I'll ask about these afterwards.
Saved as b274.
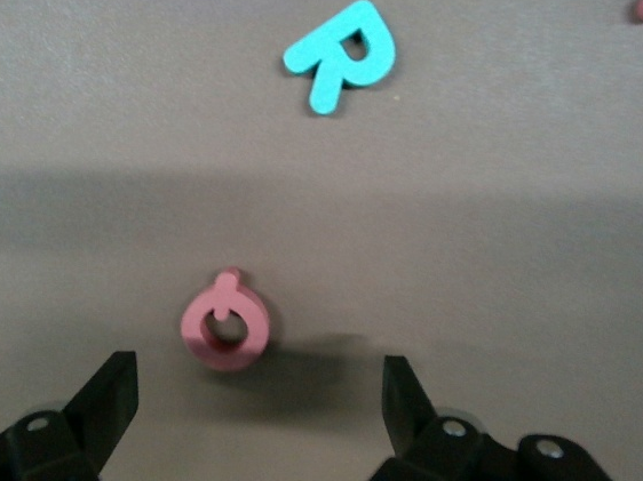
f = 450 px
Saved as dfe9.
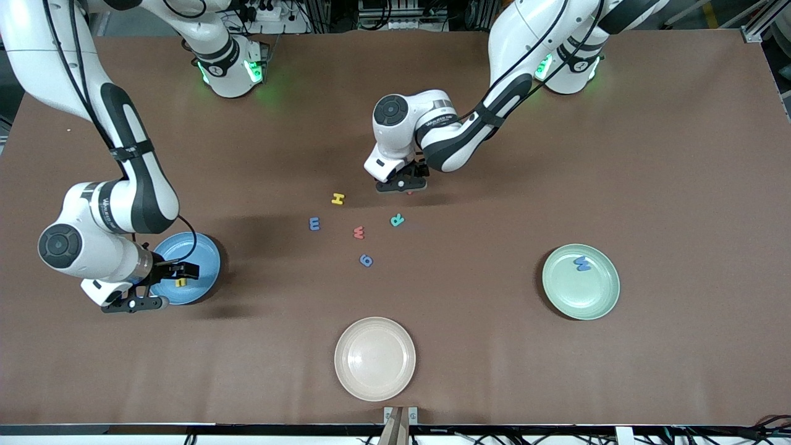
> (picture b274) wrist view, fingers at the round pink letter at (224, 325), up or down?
up
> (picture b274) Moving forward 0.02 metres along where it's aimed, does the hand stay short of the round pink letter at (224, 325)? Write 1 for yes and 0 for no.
0
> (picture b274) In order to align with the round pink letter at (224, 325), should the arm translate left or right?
left
